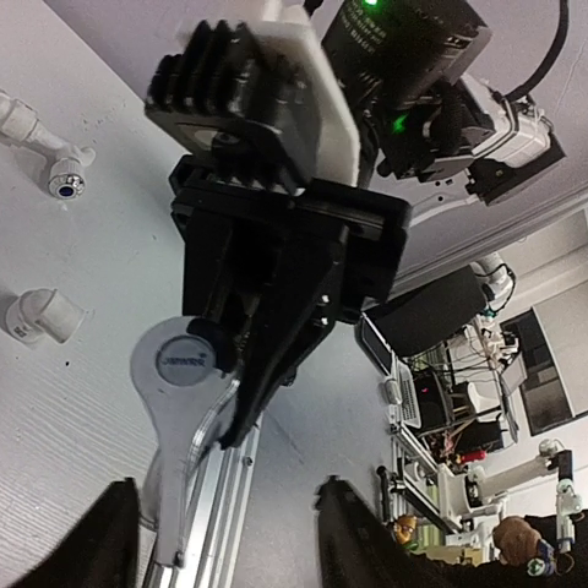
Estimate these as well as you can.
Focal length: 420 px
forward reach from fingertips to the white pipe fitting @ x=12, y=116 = 33 centimeters
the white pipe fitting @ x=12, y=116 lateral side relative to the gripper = left
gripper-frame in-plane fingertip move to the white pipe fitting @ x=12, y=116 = 22 centimeters to the left; 9 centimeters up
